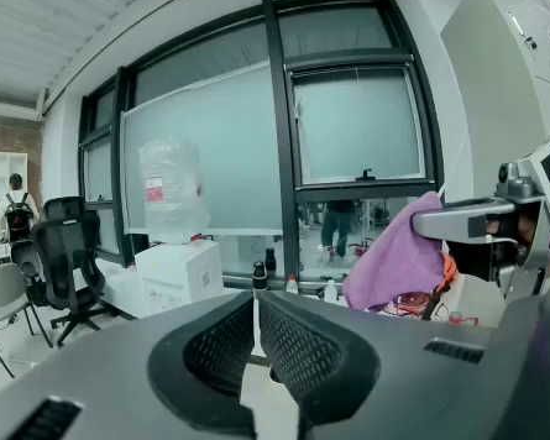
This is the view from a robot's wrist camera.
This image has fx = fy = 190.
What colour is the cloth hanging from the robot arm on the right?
Purple

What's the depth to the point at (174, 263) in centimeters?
63.9 cm, roughly.

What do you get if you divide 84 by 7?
12

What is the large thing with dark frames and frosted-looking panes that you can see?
It's a window.

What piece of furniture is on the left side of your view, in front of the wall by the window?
It's an office chair with a backrest and wheels.

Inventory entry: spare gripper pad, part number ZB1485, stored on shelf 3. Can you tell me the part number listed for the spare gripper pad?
ZB1485

